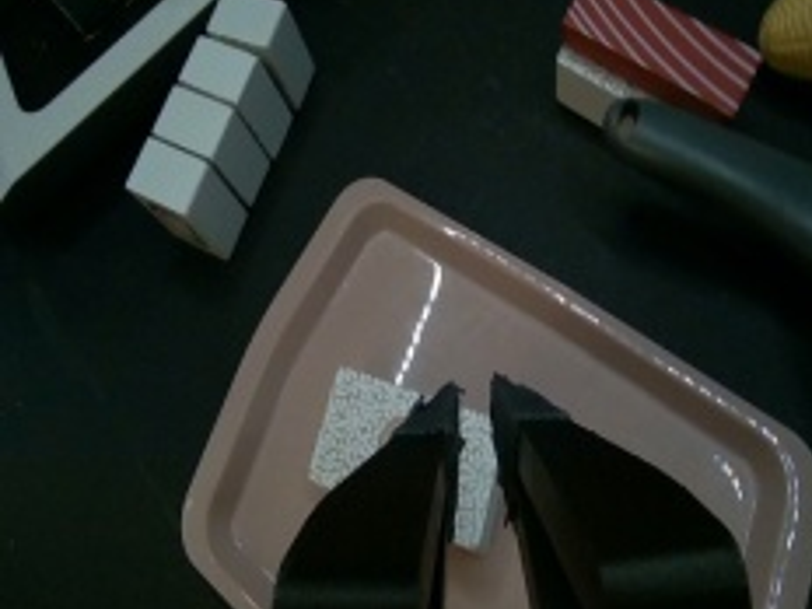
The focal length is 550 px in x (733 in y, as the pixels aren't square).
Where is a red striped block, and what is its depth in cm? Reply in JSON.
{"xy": [670, 54], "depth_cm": 21.9}
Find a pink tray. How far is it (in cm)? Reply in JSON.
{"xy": [390, 288], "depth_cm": 24.9}
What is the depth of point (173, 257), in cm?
28.0
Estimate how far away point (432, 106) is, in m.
0.274
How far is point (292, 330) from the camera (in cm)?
24.3
